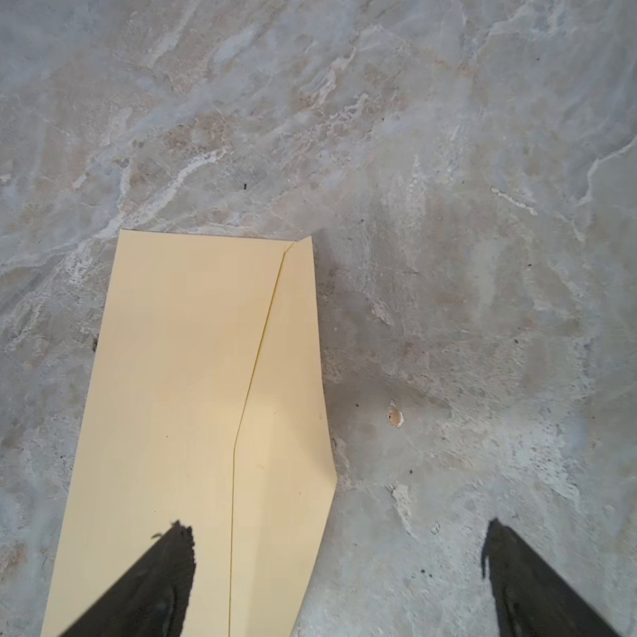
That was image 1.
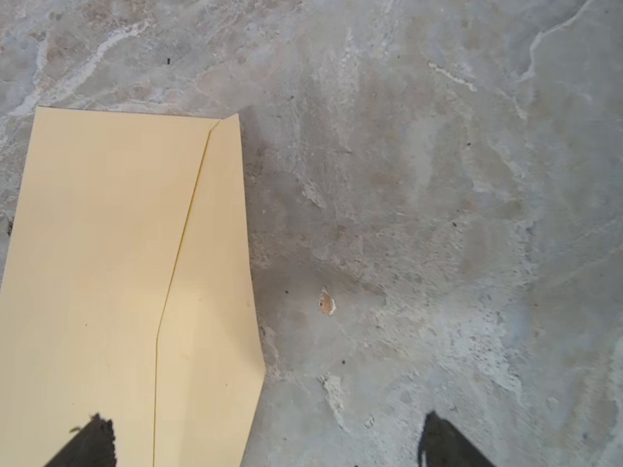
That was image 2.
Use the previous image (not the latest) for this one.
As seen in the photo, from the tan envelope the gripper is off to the right.
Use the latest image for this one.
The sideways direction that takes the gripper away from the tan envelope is right.
